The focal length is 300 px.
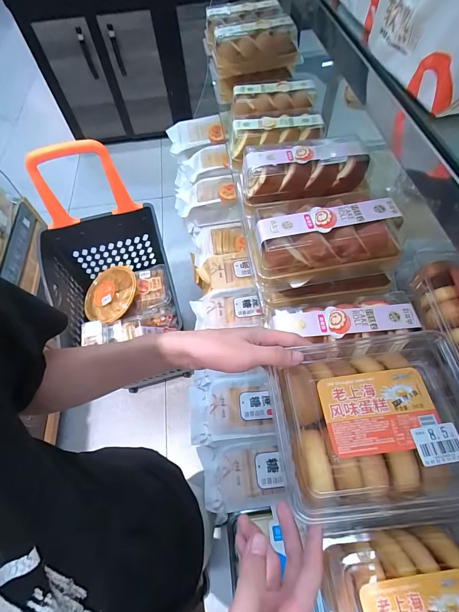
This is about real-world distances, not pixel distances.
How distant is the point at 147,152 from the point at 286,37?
5.158 feet

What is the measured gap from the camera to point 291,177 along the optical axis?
45.9cm

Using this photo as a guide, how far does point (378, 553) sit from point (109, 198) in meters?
1.886

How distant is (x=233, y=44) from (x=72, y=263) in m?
0.832

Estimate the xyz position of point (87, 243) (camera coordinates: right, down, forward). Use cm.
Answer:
(-49.1, -21.5, 105.2)

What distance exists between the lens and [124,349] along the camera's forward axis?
321 mm

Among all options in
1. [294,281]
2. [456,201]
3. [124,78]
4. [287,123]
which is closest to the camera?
[294,281]

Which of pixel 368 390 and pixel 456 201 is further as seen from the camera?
pixel 456 201

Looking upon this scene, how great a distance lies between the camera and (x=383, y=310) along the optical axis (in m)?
0.398

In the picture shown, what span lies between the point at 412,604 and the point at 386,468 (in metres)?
0.123

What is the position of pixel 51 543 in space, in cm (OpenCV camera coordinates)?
(-13.5, 18.0, 23.0)

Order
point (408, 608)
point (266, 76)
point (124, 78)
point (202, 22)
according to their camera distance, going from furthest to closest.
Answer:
point (124, 78), point (202, 22), point (266, 76), point (408, 608)

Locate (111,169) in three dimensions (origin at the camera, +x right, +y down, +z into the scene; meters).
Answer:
(-0.351, -0.406, 0.901)

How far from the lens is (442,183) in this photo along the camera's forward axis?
3.037 ft

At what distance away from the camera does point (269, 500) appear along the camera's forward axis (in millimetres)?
523

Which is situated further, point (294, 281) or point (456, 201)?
point (456, 201)

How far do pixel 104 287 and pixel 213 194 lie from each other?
21.34 inches

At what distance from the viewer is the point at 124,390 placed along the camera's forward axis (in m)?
1.306

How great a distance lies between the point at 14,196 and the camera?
113.9 centimetres

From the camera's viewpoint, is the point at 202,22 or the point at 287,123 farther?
the point at 202,22

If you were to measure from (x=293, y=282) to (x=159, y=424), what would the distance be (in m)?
1.062

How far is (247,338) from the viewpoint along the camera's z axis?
30.6cm

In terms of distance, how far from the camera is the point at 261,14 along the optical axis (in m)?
0.724
